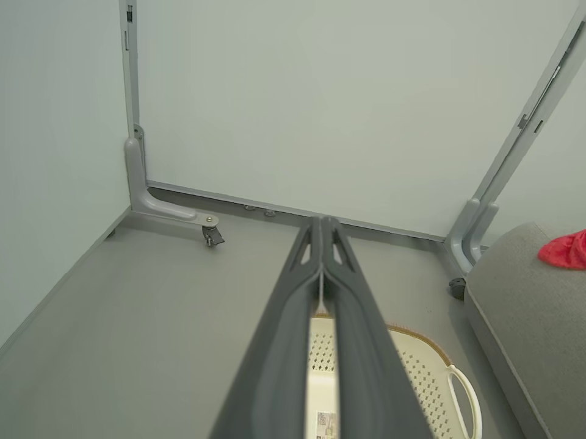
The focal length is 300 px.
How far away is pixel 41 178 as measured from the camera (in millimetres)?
446

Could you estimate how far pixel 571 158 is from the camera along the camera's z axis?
0.767 meters

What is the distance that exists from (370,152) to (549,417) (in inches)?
25.32

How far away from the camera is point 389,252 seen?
0.946 m

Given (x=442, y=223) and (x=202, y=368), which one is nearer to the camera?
(x=202, y=368)

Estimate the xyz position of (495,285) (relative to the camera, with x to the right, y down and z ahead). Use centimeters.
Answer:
(43.4, 14.1, 61.0)

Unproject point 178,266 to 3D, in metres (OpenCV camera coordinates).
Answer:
(-0.276, 0.113, 0.742)

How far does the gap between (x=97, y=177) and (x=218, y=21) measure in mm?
413

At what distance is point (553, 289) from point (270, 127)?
2.247 ft

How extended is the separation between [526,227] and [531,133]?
316 millimetres

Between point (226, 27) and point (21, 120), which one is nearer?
point (21, 120)

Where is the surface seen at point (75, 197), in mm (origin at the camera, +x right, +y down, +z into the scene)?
(-382, -38, 538)

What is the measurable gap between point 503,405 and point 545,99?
733 mm

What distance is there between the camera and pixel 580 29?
23.60 inches

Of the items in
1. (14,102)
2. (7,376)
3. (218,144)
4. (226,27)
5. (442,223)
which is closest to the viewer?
(14,102)

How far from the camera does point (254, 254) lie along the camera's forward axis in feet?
2.692

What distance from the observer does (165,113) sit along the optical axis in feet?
2.460

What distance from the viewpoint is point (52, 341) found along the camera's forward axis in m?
0.550

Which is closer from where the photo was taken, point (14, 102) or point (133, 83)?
point (14, 102)

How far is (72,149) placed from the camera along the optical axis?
1.644 feet

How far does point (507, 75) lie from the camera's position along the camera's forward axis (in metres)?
0.664

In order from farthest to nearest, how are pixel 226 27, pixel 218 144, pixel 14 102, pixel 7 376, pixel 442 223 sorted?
pixel 442 223
pixel 218 144
pixel 226 27
pixel 7 376
pixel 14 102

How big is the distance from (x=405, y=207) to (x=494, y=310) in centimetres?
37.2
